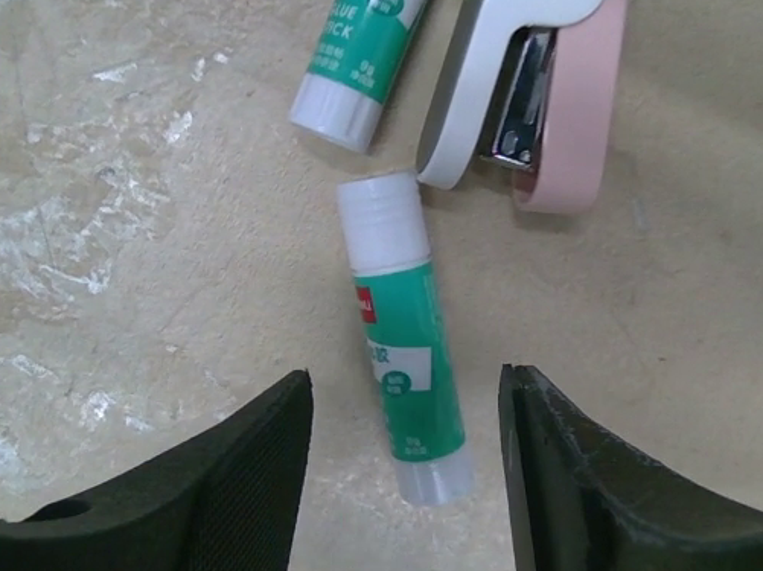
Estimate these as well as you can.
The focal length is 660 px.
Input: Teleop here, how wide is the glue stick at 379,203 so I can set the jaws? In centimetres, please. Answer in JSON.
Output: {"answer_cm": 1.9}
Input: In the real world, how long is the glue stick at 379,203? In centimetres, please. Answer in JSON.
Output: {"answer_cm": 8.1}
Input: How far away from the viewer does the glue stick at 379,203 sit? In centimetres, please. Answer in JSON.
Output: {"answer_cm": 15.1}
